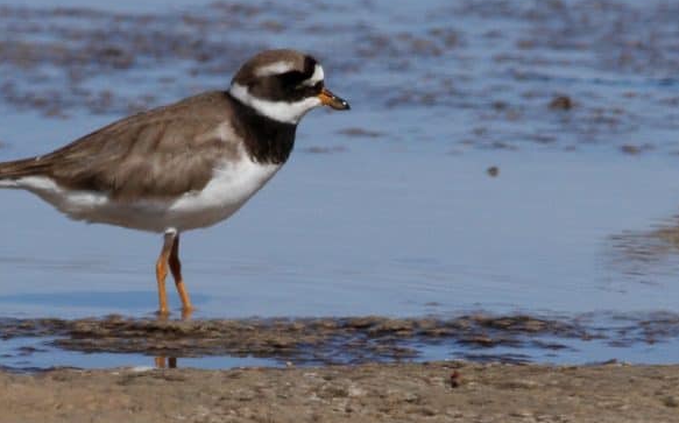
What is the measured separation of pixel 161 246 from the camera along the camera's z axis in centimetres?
2277

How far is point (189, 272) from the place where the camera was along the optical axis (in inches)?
835

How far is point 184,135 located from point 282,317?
90cm

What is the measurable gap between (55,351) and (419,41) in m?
11.7

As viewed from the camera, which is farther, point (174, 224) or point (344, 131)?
point (344, 131)

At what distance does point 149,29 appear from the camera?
30.0m

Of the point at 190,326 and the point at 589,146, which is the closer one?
the point at 190,326

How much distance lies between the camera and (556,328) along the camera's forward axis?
19211mm

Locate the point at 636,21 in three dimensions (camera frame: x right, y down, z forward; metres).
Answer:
(1.69, -1.08, 32.11)

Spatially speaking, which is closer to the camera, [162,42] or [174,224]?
[174,224]

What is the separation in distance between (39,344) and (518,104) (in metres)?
9.01

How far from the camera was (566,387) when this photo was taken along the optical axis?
1685cm

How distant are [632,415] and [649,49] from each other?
14642 millimetres

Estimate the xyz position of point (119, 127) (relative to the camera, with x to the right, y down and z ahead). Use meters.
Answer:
(-0.79, -0.30, 20.22)

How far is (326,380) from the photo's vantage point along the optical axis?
55.1 ft

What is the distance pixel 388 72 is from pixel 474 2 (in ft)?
13.1

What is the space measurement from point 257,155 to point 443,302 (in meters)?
0.85

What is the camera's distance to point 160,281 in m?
19.8

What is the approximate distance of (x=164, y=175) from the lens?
19697 mm

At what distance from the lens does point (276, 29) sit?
1187 inches

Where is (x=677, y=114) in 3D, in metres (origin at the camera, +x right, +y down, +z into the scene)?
(1.65, -0.47, 27.46)
